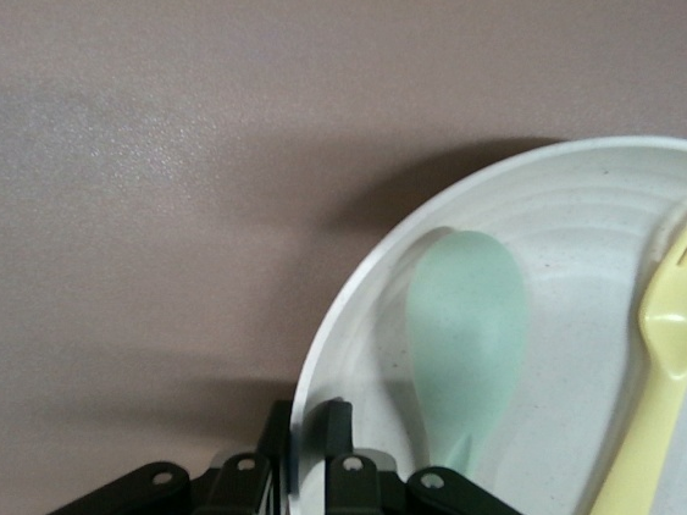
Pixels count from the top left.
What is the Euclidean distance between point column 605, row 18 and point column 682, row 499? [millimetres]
The actual distance between point column 605, row 18 and point column 682, row 499 is close to 174 millimetres.
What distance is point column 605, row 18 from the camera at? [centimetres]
From where the picture was taken, point column 605, row 18 is about 14.9 centimetres away.
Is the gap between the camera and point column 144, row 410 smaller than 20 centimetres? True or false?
true
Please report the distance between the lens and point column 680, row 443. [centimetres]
The camera sees point column 680, row 443 at a depth of 17.2 centimetres.
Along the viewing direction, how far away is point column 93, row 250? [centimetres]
The depth of point column 93, row 250 is 15.3 centimetres.
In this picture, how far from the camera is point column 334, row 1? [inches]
Along the camera's viewing axis, point column 334, row 1 is 5.7 inches out.
